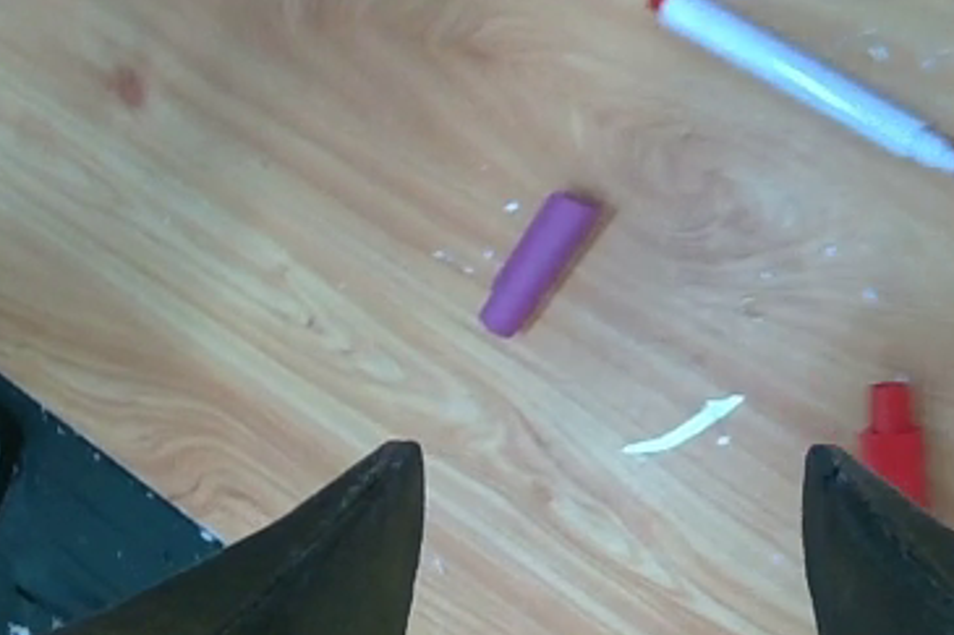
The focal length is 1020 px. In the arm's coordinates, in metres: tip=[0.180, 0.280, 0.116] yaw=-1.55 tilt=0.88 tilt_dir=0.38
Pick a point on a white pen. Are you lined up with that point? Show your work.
White pen: pixel (683, 11)
Spot straight below the gripper: (764, 391)
Error right in the image ≈ -0.017 m
Error up in the image ≈ 0.088 m
Image right, in the arm's axes = (cos(yaw), sin(yaw)) = (cos(-1.55), sin(-1.55)) = (0.021, -1.000)
Image up, in the arm's axes = (-sin(yaw), cos(yaw)) = (1.000, 0.021)
Move = error right * image right + error up * image up = -0.017 * (0.021, -1.000) + 0.088 * (1.000, 0.021) = (0.088, 0.019) m
Target = tip + move = (0.180, 0.280) + (0.088, 0.019) = (0.268, 0.299) m
Length of the move = sqrt(0.088^2 + 0.019^2) = 0.090 m
Lined up (within 0.02 m)? 0.090 >= 0.02, so no
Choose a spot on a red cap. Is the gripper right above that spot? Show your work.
Red cap: pixel (892, 445)
Spot straight below the gripper: (764, 391)
Error right in the image ≈ 0.032 m
Error up in the image ≈ -0.010 m
Image right, in the arm's axes = (cos(yaw), sin(yaw)) = (cos(-1.55), sin(-1.55)) = (0.021, -1.000)
Image up, in the arm's axes = (-sin(yaw), cos(yaw)) = (1.000, 0.021)
Move = error right * image right + error up * image up = 0.032 * (0.021, -1.000) + (-0.010) * (1.000, 0.021) = (-0.009, -0.032) m
Target = tip + move = (0.180, 0.280) + (-0.009, -0.032) = (0.171, 0.248) m
Length of the move = sqrt((-0.009)^2 + (-0.032)^2) = 0.033 m
Lined up (within 0.02 m)? 0.033 >= 0.02, so no
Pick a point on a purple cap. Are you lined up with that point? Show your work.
Purple cap: pixel (565, 220)
Spot straight below the gripper: (764, 391)
Error right in the image ≈ -0.048 m
Error up in the image ≈ 0.041 m
Image right, in the arm's axes = (cos(yaw), sin(yaw)) = (cos(-1.55), sin(-1.55)) = (0.021, -1.000)
Image up, in the arm's axes = (-sin(yaw), cos(yaw)) = (1.000, 0.021)
Move = error right * image right + error up * image up = -0.048 * (0.021, -1.000) + 0.041 * (1.000, 0.021) = (0.040, 0.049) m
Target = tip + move = (0.180, 0.280) + (0.040, 0.049) = (0.220, 0.329) m
Length of the move = sqrt(0.040^2 + 0.049^2) = 0.063 m
Lined up (within 0.02 m)? 0.063 >= 0.02, so no
